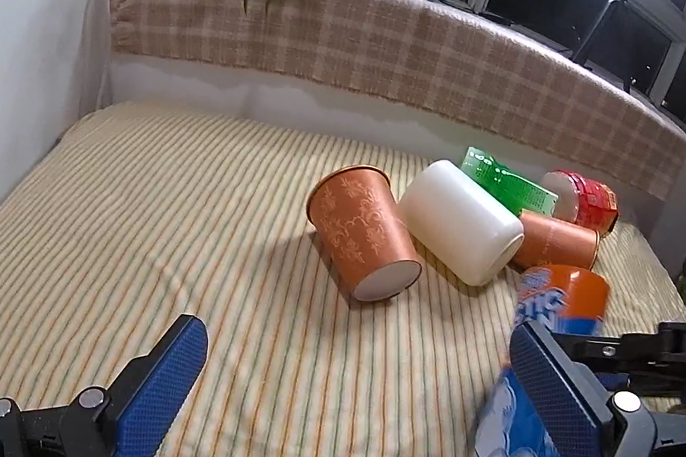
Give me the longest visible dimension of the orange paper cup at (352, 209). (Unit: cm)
10.0 centimeters

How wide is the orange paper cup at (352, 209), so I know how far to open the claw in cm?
5.5 centimeters

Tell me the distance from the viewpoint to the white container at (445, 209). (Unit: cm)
29.5 centimeters

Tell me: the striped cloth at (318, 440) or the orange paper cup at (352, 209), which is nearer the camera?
the striped cloth

